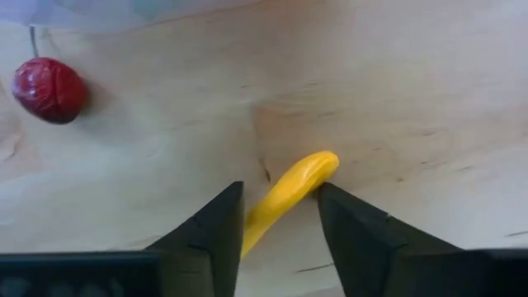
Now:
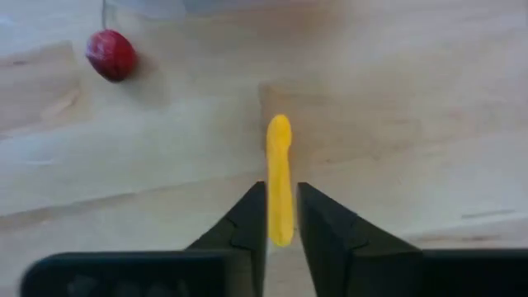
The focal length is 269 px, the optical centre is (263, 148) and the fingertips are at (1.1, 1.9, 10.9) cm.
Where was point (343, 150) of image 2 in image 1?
[360, 173]
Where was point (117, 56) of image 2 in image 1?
[56, 92]
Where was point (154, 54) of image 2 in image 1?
[106, 79]
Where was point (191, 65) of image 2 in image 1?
[157, 88]
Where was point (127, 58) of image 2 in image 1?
[72, 91]
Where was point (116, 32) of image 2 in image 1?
[52, 60]
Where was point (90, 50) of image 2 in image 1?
[19, 89]
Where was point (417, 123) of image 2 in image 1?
[448, 133]
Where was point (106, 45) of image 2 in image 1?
[38, 81]
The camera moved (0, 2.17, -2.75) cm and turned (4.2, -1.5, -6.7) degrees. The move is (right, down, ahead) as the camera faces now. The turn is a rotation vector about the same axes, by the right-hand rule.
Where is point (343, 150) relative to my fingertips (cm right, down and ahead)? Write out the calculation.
Same point in image 1: (360, 173)
Lens distortion: small
Without the rotation = (360, 173) rotated by (-4.2, 1.5, 6.7) degrees = (364, 205)
Shift in y = 205 − 150 = 55 px
Pixels from centre = 205 − 148 = 57 px
Depth = (focal length × move down − pixels from centre × move ahead) / shift = (269 × 2.17 − 57 × (-2.75)) / 55 = (583.73 − (-156.75)) / 55 = 740.48 / 55 = 13.5 cm
Right of the camera = (x − centre x) × depth / focal length = (343 − 263) × 13.5 / 269 = 4.0 cm
Down from the camera = (y − centre y) × depth / focal length = (150 − 148) × 13.5 / 269 = 0.1 cm
Offset = (right, down, depth) − fingertips = (4.0, 0.1, 13.5) − (1.1, 1.9, 10.9) = (2.9, -1.8, 2.6) cm
Would the fingertips close on that exact spot? no
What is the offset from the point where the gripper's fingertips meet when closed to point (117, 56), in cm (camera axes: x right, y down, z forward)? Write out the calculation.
Same point in image 1: (56, 92)
Lens distortion: small
Without the rotation = (56, 92) rotated by (-4.2, 1.5, 6.7) degrees = (77, 91)
Shift in x = 77 − 117 = -40 px
Pixels from centre = 77 − 263 = -186 px
Depth = (focal length × move right − pixels from centre × move ahead) / shift = (269 × 0 − (-186) × (-2.75)) / (-40) = (0 − 511.5) / (-40) = -511.5 / (-40) = 12.8 cm
Right of the camera = (x − centre x) × depth / focal length = (117 − 263) × 12.8 / 269 = -6.9 cm
Down from the camera = (y − centre y) × depth / focal length = (56 − 148) × 12.8 / 269 = -4.4 cm
Offset = (right, down, depth) − fingertips = (-6.9, -4.4, 12.8) − (1.1, 1.9, 10.9) = (-8.0, -6.3, 1.9) cm
Would the fingertips close on that exact spot? no
